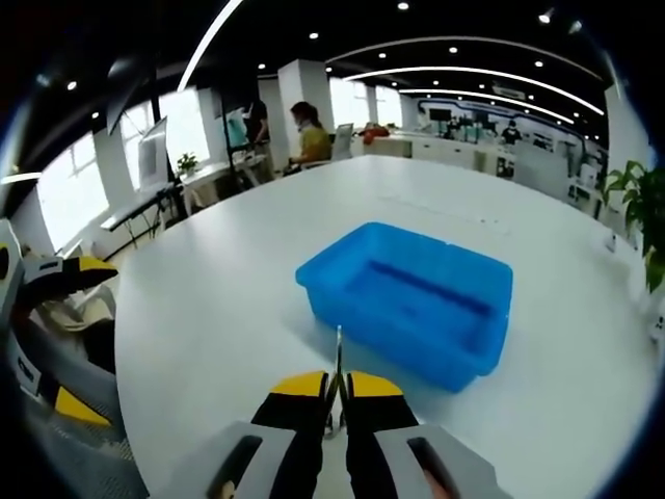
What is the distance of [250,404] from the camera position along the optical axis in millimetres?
138

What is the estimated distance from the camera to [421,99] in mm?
4314

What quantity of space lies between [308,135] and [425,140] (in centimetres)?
143.4

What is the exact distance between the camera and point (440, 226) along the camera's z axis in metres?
0.337

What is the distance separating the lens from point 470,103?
339.6 centimetres

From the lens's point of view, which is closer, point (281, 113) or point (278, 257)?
point (278, 257)

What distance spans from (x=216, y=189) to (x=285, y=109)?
2397 millimetres

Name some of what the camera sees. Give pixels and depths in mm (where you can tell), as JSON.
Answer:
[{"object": "tweezers", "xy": [338, 359]}, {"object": "container", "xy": [416, 295], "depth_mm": 215}]

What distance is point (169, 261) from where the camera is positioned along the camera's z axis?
0.343 meters

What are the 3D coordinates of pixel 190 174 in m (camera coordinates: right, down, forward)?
(-1.886, -1.193, 2.228)

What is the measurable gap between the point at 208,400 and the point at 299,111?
206.6cm

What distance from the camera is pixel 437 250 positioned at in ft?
0.670

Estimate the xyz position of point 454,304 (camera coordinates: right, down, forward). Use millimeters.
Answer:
(121, 39, 197)

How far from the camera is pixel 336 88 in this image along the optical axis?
4.103 meters

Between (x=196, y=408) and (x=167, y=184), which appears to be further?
(x=167, y=184)

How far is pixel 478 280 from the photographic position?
0.603 ft

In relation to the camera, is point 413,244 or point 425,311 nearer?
point 425,311

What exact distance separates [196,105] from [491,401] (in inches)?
193.87
